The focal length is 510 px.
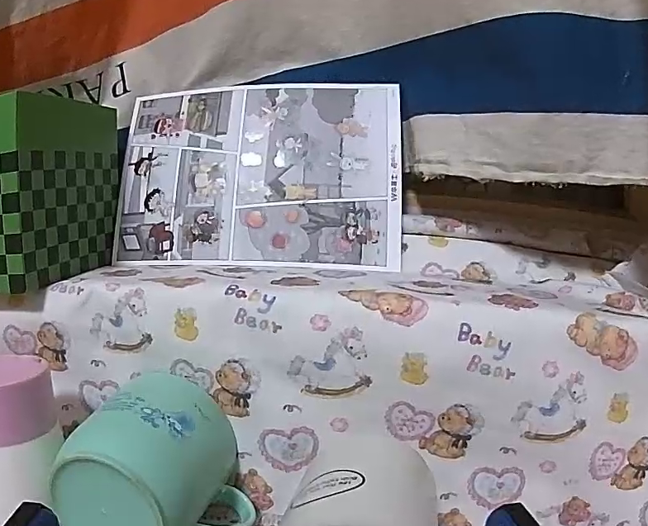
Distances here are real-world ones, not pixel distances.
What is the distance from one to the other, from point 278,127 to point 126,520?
1.014 feet

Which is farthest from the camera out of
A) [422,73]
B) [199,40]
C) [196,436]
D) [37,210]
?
[199,40]

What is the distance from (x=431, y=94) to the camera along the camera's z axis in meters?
0.371

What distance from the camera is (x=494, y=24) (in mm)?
300

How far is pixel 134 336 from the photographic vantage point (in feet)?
0.971

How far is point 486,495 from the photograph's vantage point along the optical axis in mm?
280

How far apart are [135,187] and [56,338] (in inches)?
5.97

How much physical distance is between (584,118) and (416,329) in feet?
0.574

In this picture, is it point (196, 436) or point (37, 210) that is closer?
point (196, 436)

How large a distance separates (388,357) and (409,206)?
0.155m

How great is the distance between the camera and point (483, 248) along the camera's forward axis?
0.377 meters

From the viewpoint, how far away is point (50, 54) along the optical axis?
383 mm

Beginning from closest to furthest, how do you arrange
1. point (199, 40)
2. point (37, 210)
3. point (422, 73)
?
1. point (37, 210)
2. point (422, 73)
3. point (199, 40)

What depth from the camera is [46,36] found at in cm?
37.1

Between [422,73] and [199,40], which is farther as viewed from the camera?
[199,40]

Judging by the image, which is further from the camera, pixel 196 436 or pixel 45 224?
pixel 45 224

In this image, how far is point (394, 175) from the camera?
15.38 inches

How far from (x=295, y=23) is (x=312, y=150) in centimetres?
11.7

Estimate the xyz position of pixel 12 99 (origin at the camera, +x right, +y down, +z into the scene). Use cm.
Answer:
(-18.8, -11.2, 26.4)

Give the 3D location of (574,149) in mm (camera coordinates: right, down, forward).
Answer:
(157, -77, 289)

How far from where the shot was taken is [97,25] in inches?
15.58

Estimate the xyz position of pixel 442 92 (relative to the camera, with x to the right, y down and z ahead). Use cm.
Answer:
(8.9, -12.9, 36.0)

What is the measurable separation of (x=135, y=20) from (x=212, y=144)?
0.507 feet
